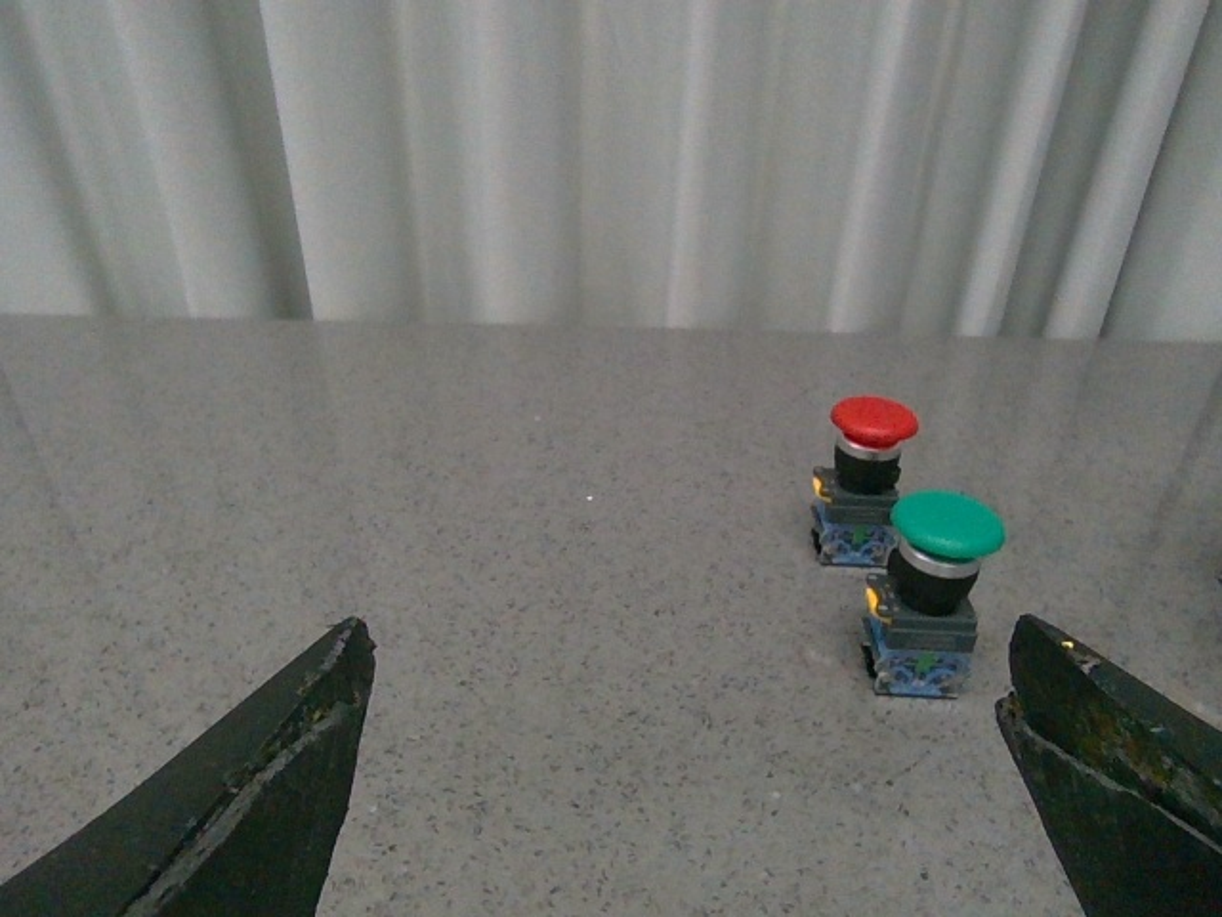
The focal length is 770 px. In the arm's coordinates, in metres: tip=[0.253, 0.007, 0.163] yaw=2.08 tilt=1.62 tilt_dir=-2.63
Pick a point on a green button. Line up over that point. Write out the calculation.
Green button: at (944, 524)
Where the gripper would land: below the picture
Error right in the picture ≈ 0.107 m
Error up in the picture ≈ 0.140 m
Picture right, in the arm's axes = (cos(yaw), sin(yaw)) = (cos(2.08), sin(2.08)) = (-0.487, 0.873)
Picture up, in the arm's axes = (-sin(yaw), cos(yaw)) = (-0.873, -0.487)
Move = error right * picture right + error up * picture up = 0.107 * (-0.487, 0.873) + 0.140 * (-0.873, -0.487) = (-0.174, 0.025) m
Goal = tip + move = (0.253, 0.007) + (-0.174, 0.025) = (0.079, 0.032) m
Length of the move = sqrt((-0.174)^2 + 0.025^2) = 0.176 m
Lined up before moving (within 0.02 m)? 0.176 >= 0.02, so no
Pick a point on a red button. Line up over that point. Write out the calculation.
Red button: at (871, 421)
Where the gripper would land: below the picture
Error right in the picture ≈ 0.108 m
Error up in the picture ≈ 0.227 m
Picture right, in the arm's axes = (cos(yaw), sin(yaw)) = (cos(2.08), sin(2.08)) = (-0.487, 0.873)
Picture up, in the arm's axes = (-sin(yaw), cos(yaw)) = (-0.873, -0.487)
Move = error right * picture right + error up * picture up = 0.108 * (-0.487, 0.873) + 0.227 * (-0.873, -0.487) = (-0.251, -0.016) m
Goal = tip + move = (0.253, 0.007) + (-0.251, -0.016) = (0.002, -0.009) m
Length of the move = sqrt((-0.251)^2 + (-0.016)^2) = 0.252 m
Lined up before moving (within 0.02 m)? 0.252 >= 0.02, so no
